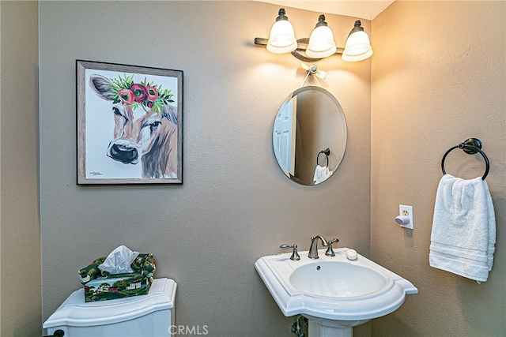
Operator: Longest visible extent of the white toilet lid? Round it.
Robot: 47 cm
Operator: What is the real-world size of the white hand towel @ (463, 228) at its longest? Round it.
Robot: 32 cm
Operator: Figure out the length of the floral tissue box cover. Round it.
Robot: 26 cm
